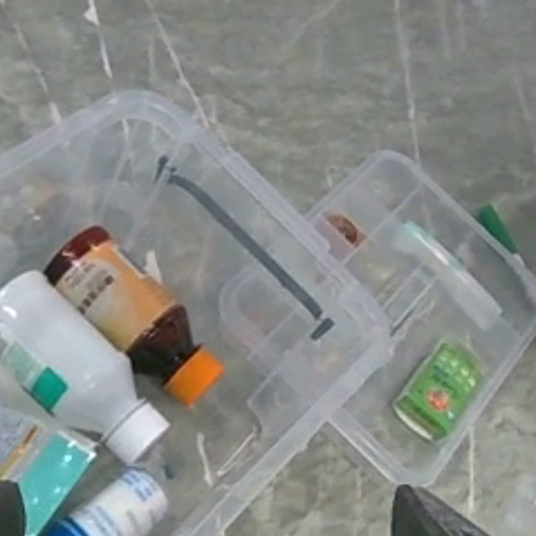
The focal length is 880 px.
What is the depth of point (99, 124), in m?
0.376
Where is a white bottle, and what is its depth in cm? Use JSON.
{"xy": [30, 326], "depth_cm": 40.7}
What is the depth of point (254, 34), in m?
0.622
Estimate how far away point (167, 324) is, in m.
0.441
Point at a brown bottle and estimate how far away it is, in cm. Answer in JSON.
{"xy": [135, 312], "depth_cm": 43.3}
